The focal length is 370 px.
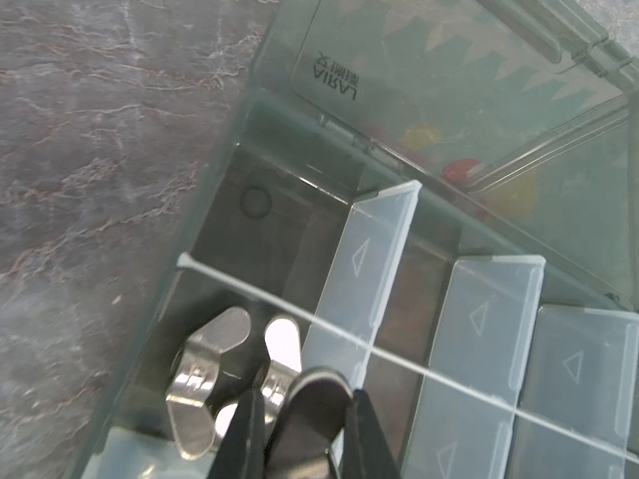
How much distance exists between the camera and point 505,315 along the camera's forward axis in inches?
7.05

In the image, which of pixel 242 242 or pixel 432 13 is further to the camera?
pixel 432 13

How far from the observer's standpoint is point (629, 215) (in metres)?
0.29

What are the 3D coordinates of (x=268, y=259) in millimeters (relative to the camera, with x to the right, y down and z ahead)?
(-25, 8, 180)

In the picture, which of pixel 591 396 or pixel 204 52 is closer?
pixel 204 52

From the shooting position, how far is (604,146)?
0.29m

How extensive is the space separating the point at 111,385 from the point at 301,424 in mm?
111

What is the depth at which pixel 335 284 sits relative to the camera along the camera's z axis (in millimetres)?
178

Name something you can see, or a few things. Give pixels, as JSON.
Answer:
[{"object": "long divider", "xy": [455, 382]}]

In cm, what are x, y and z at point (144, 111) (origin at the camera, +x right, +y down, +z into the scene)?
(-8.1, -5.6, 16.3)

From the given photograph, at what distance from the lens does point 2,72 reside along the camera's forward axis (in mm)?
142

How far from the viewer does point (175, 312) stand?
0.533 ft

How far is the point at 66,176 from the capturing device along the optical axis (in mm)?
150

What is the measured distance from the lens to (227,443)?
0.08m

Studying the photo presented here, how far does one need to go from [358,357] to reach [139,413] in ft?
0.31

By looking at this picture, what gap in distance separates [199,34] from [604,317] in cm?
25.4

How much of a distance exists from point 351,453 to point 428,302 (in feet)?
0.50

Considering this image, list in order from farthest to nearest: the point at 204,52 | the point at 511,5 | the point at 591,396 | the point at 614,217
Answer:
the point at 614,217 > the point at 511,5 > the point at 591,396 > the point at 204,52
